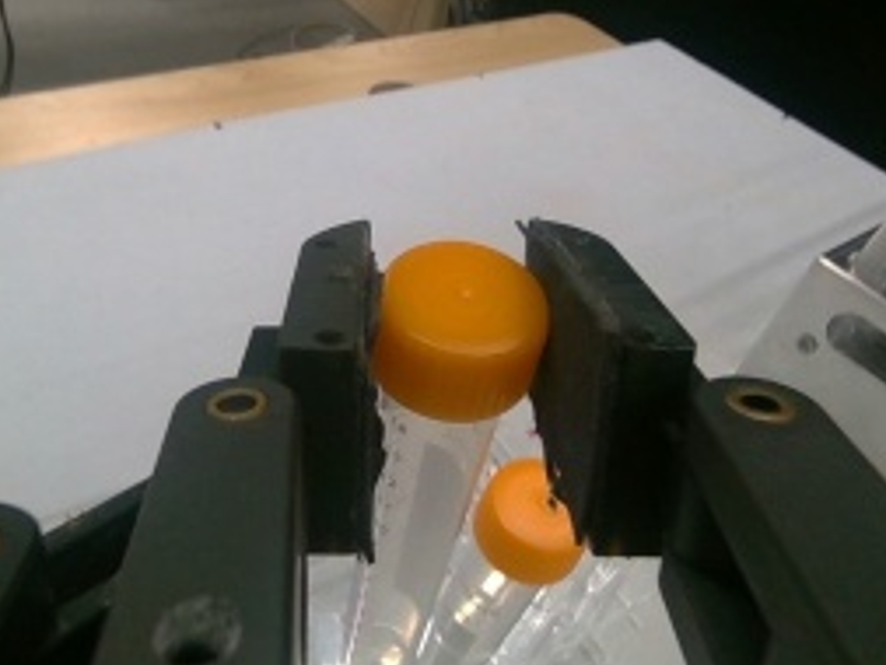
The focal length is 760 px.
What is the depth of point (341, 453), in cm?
7.9
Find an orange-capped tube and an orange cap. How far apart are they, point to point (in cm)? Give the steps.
Orange-capped tube: pixel (460, 330), depth ~ 9.1 cm
Orange cap: pixel (523, 523), depth ~ 13.3 cm
Offset in the image plane ~ 4.0 cm
Depth offset = 13.3 - 9.1 = 4.2 cm
Distance = sqrt(offset in the image plane**2 + depth offset**2) = sqrt(4.0**2 + 4.2**2) = 5.8 cm
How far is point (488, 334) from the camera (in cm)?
9.1
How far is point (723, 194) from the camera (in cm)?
46.2
